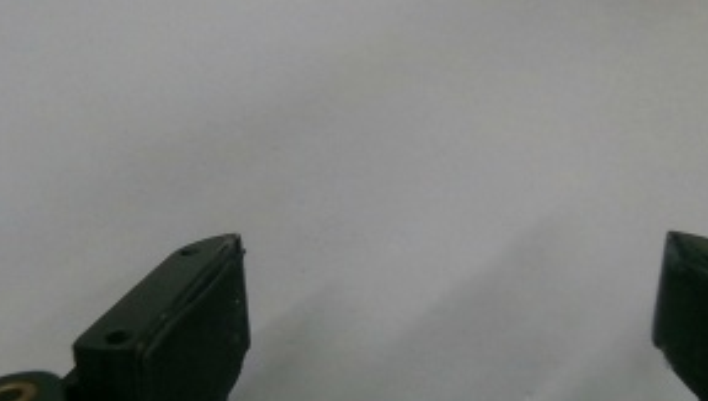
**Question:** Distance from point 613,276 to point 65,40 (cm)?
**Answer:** 17.0

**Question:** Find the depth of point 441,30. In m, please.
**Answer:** 0.171

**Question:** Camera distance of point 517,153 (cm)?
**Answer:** 14.6

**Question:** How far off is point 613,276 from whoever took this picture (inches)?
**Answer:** 5.0

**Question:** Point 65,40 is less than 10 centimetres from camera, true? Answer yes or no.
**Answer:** No

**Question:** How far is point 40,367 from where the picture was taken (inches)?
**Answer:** 4.7

